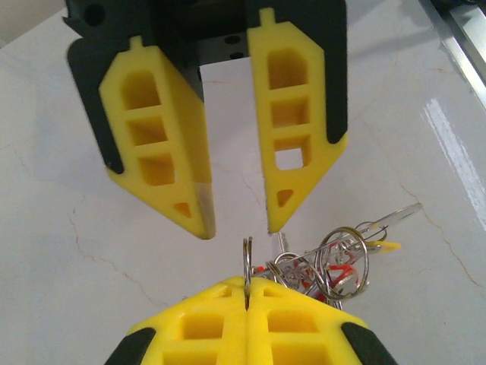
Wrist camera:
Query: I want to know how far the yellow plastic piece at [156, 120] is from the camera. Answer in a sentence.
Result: I'd say 8.8 cm.
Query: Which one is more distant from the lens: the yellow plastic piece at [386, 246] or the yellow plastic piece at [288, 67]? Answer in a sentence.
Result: The farther one is the yellow plastic piece at [386, 246].
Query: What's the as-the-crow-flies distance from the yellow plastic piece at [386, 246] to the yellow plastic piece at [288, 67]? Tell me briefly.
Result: Estimated: 21.8 cm.
